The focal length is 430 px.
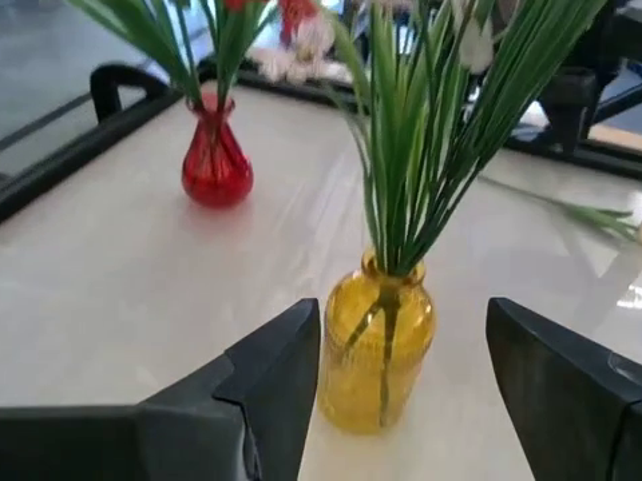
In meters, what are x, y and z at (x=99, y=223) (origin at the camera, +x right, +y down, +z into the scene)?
(-0.202, -0.015, 0.419)

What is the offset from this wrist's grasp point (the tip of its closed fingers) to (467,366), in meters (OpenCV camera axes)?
(0.095, 0.080, 0.224)

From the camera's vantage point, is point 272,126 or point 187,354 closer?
point 187,354

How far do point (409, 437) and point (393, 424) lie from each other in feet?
0.05

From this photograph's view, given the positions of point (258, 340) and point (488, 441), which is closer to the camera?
point (258, 340)

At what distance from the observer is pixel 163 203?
44.9 cm

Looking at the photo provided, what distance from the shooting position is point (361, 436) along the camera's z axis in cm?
28.5

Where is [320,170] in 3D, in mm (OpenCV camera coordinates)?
(1, -84, 524)

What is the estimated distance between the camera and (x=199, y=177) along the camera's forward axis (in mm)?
430

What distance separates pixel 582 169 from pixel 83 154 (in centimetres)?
64.5

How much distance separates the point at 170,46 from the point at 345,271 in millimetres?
230

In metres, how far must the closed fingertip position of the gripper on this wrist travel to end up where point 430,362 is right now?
0.24

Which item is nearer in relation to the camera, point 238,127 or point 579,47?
point 579,47

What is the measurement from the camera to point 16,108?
230.2 centimetres

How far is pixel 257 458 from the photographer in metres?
0.07

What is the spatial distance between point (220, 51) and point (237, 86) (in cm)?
35.6

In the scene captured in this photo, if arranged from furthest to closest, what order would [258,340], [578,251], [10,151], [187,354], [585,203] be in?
[10,151], [585,203], [578,251], [187,354], [258,340]

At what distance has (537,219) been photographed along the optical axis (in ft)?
1.62

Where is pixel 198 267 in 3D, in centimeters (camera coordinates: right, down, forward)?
(-10.5, 2.4, 38.7)

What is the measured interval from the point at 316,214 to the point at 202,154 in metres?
0.12

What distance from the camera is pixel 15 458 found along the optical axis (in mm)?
39

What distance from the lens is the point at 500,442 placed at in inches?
11.28

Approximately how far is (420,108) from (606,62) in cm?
33.3

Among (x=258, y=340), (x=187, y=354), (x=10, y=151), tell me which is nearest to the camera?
(x=258, y=340)

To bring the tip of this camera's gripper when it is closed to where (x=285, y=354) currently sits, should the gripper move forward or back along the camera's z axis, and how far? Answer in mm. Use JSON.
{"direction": "back", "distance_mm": 31}

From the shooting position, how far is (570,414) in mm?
66

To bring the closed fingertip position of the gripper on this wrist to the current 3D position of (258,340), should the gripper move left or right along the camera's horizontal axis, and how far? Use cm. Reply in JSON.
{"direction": "left", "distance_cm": 3.3}
